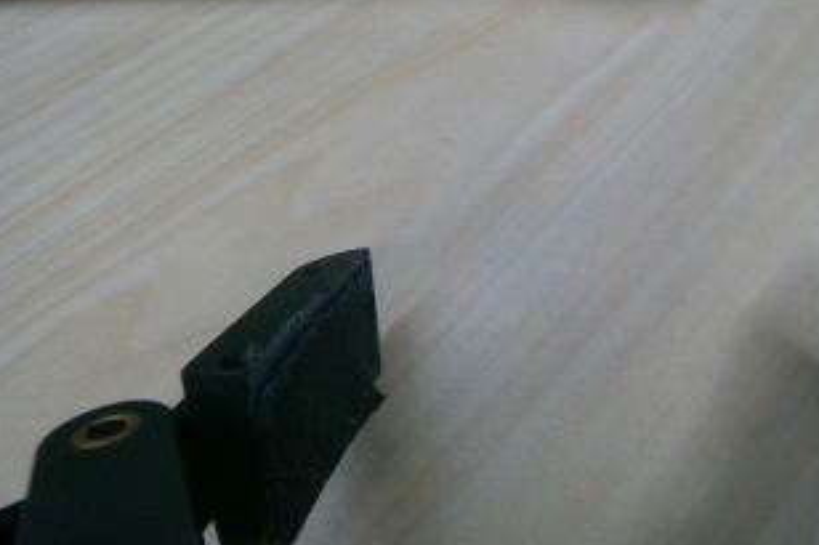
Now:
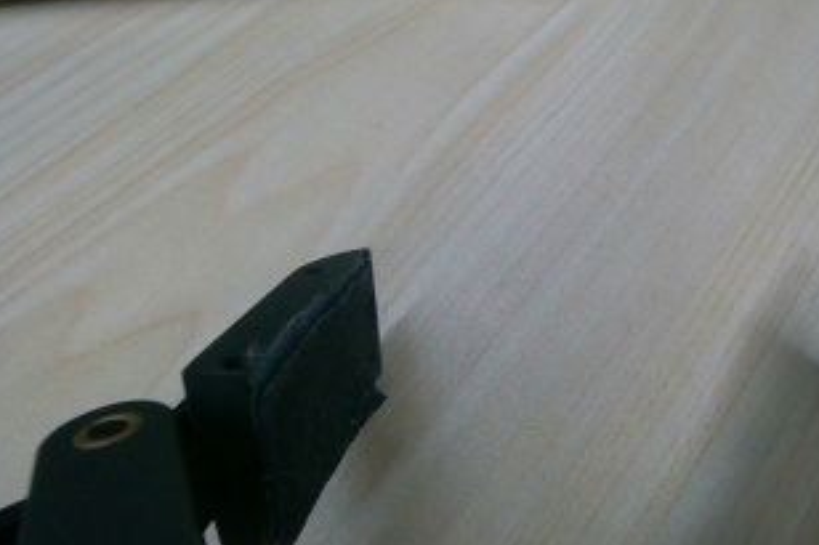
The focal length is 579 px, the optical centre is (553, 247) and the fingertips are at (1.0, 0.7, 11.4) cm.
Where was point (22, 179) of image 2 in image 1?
[95, 169]
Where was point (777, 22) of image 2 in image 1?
out of view
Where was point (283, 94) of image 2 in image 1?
[353, 101]
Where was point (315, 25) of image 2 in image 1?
[389, 31]
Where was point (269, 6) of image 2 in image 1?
[346, 9]
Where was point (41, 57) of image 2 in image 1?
[120, 47]
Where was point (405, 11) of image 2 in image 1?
[479, 24]
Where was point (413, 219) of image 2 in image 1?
[476, 240]
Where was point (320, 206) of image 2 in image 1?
[383, 219]
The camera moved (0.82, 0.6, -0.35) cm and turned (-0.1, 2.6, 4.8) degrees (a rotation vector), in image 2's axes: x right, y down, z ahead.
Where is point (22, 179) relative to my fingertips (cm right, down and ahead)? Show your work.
Match in image 1: (95, 169)
Lens distortion: small
Without the rotation = (95, 169) rotated by (0.1, -2.6, -4.8) degrees = (45, 206)
Disparity in y = 206 - 179 = 27 px
Pixels from centre = 206 - 247 = -41 px
Depth = (focal length · move down - pixels from centre · move ahead) / disparity = (579 · 0.6 - (-41) · (-0.35)) / 27 = (347.4 - 14.35) / 27 = 333.05 / 27 = 12.3 cm
Right of the camera = (x - centre x) · depth / focal length = (22 - 553) · 12.3 / 579 = -11.3 cm
Down from the camera = (y - centre y) · depth / focal length = (179 - 247) · 12.3 / 579 = -1.4 cm
Offset = (right, down, depth) - fingertips = (-11.3, -1.4, 12.3) - (1.0, 0.7, 11.4) = (-12.3, -2.1, 0.9) cm
Between the fingers? no
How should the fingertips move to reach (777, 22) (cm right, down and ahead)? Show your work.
Match in image 1: out of view, so can't triangulate
Depth ≈ 14.7 cm
Right of the camera = (x - centre x) · depth / focal length = (777 - 553) · 14.7 / 579 = 5.7 cm
Down from the camera = (y - centre y) · depth / focal length = (22 - 247) · 14.7 / 579 = -5.7 cm
Offset = (right, down, depth) - fingertips = (5.7, -5.7, 14.7) - (1.0, 0.7, 11.4) = (4.7, -6.4, 3.3) cm
Between the fingers? no
